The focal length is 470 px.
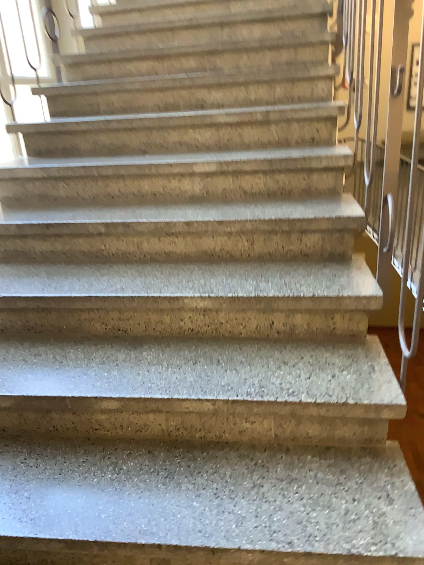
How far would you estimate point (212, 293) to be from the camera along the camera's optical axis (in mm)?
1502

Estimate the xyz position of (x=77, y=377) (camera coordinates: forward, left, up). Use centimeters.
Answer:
(138, 39, -30)

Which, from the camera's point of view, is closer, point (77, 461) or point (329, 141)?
point (77, 461)

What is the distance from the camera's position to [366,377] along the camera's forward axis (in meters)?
1.27

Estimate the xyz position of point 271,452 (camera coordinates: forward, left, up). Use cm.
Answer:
(128, -17, -48)

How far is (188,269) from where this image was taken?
1649mm

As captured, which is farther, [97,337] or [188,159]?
[188,159]

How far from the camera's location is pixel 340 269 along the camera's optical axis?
159cm

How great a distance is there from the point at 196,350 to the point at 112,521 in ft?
1.73

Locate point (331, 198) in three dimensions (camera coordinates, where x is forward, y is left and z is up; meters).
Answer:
(1.82, -0.46, 0.30)

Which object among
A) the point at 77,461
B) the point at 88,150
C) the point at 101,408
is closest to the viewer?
the point at 77,461

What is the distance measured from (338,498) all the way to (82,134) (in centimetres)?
192

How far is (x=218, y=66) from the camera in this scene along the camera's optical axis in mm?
2518

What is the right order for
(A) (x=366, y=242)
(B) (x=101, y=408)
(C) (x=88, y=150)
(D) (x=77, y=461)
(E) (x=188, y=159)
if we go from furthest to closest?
1. (C) (x=88, y=150)
2. (E) (x=188, y=159)
3. (A) (x=366, y=242)
4. (B) (x=101, y=408)
5. (D) (x=77, y=461)

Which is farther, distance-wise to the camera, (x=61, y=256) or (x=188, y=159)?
(x=188, y=159)

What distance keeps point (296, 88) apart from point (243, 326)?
138cm

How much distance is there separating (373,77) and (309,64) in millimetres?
964

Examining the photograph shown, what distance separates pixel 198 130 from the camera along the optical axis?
223cm

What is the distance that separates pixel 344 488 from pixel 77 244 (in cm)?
126

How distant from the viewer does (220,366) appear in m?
1.37

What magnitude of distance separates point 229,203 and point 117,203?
0.48m

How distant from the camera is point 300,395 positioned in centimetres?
121

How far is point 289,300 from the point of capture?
1.46 metres
